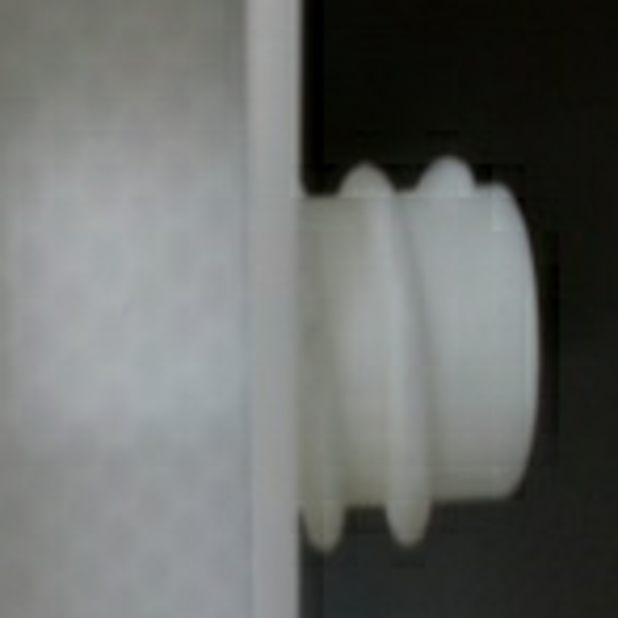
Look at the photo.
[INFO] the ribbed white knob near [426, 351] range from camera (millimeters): 71
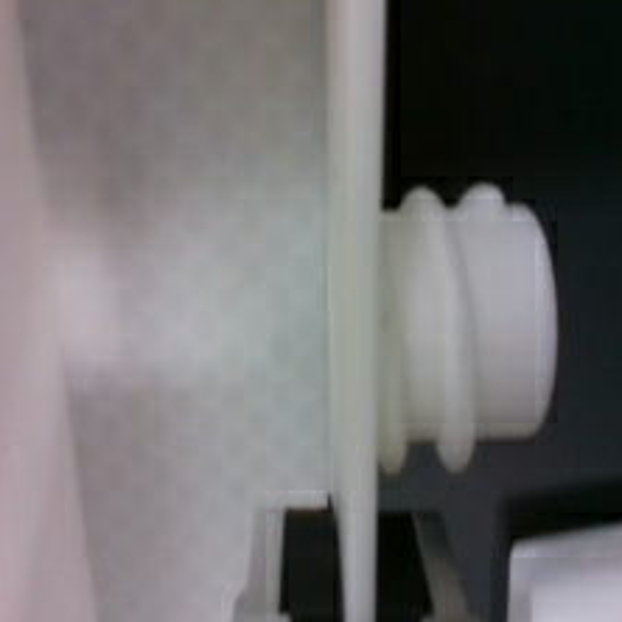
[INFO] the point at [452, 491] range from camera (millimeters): 110
